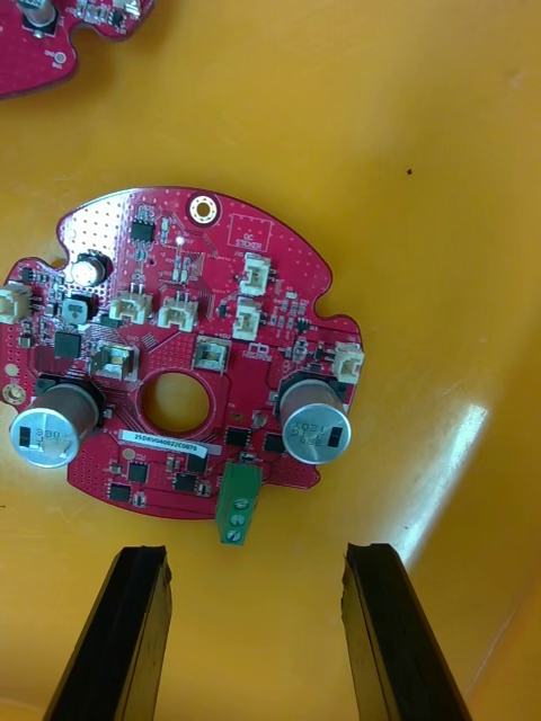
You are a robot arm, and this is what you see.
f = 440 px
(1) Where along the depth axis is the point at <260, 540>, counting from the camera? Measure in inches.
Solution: around 5.3in
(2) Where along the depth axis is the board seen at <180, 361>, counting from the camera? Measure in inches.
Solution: around 4.4in
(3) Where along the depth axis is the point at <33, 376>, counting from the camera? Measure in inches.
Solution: around 4.5in
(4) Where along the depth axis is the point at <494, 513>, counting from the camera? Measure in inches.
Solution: around 5.4in
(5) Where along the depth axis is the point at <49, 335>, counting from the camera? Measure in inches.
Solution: around 4.3in
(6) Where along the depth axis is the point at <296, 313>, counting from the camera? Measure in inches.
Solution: around 4.3in
